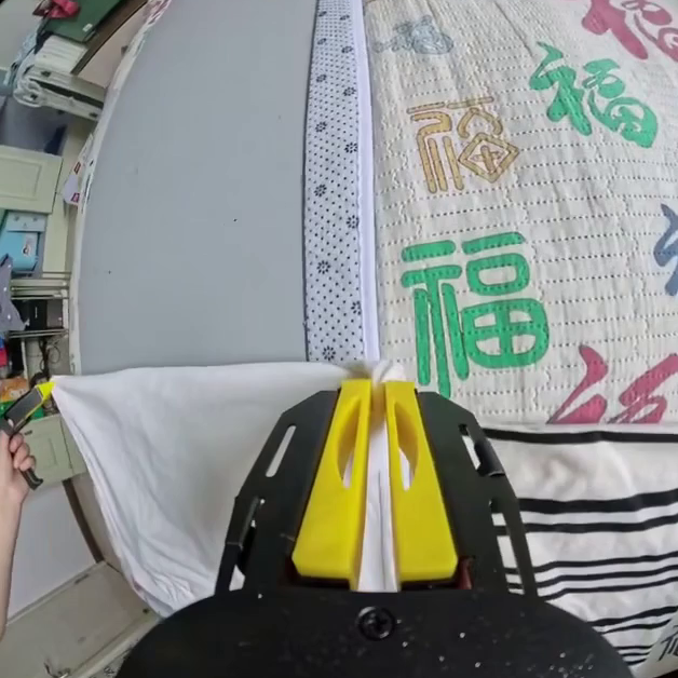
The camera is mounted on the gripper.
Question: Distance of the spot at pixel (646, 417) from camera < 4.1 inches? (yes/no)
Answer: no

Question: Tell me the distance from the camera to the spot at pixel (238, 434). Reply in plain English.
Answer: Close to 9.9 inches.

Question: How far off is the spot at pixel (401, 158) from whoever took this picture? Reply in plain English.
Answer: Looks like 8.3 inches.

